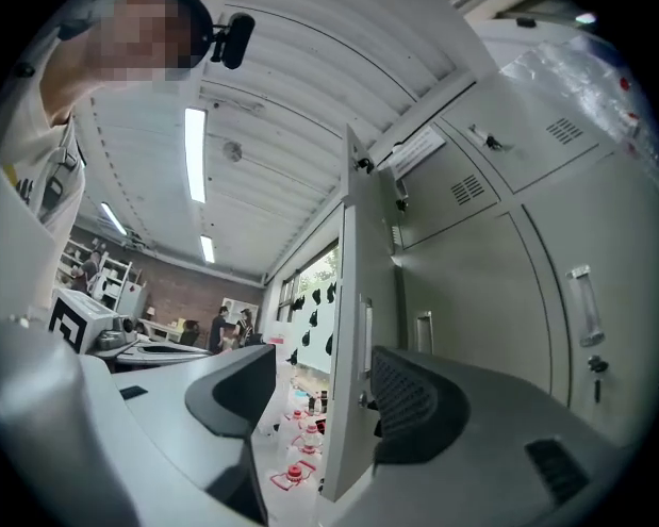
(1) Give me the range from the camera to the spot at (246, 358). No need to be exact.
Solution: Around 3 in.
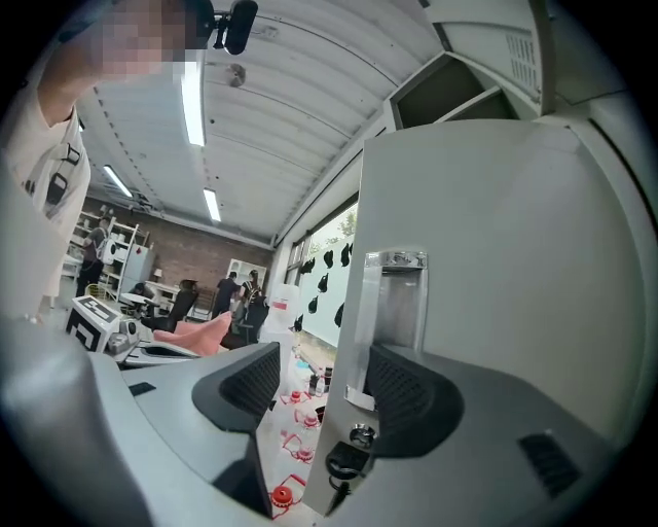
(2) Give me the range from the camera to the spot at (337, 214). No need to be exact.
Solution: Around 87 in.
